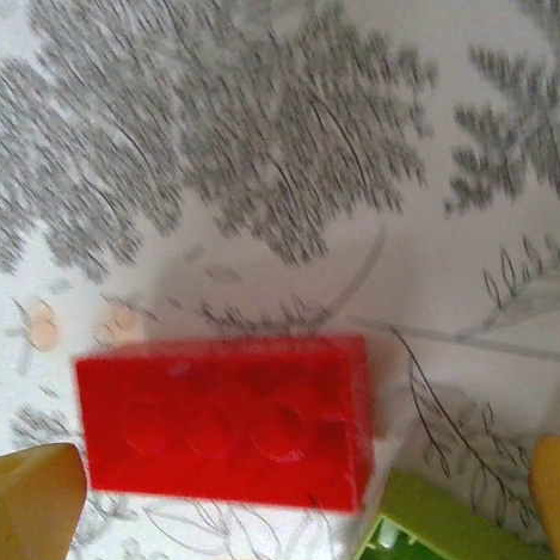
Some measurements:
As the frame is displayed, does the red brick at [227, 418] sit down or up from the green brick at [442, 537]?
up
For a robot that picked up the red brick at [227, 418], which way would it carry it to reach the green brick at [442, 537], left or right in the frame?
right
